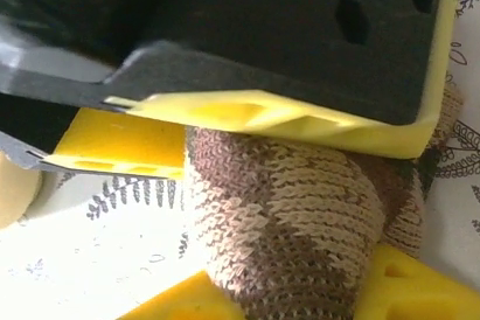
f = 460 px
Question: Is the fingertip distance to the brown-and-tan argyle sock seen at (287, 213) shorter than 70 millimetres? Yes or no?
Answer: yes

